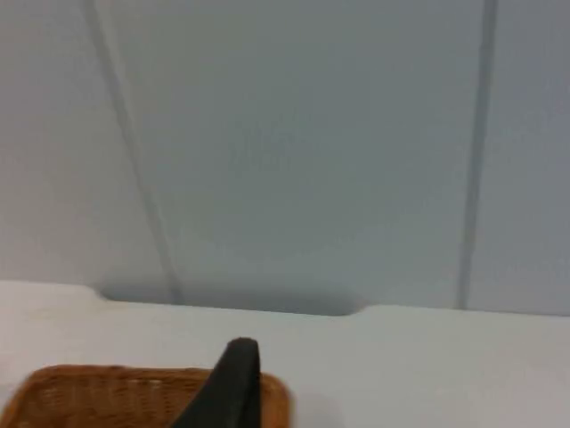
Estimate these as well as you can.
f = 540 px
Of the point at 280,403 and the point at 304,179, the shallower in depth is the point at 280,403.
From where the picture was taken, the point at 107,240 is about 76.8 centimeters away.
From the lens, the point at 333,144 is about 61.2 centimeters away.
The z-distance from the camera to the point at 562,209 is 61.2 centimeters.
